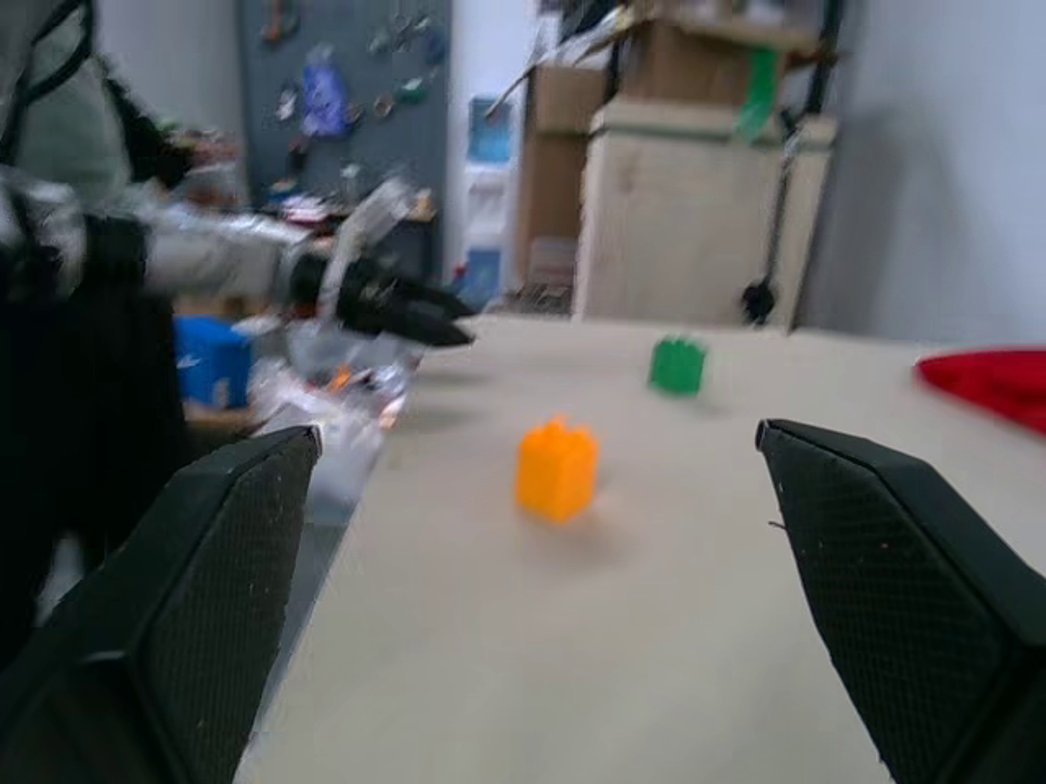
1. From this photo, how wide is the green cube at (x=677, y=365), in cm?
It measures about 4.3 cm.
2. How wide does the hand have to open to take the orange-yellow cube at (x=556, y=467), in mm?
43 mm wide.
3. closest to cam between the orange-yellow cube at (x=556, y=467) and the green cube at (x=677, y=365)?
The orange-yellow cube, it seems.
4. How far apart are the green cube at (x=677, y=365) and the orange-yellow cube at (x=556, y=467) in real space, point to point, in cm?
~25.1 cm
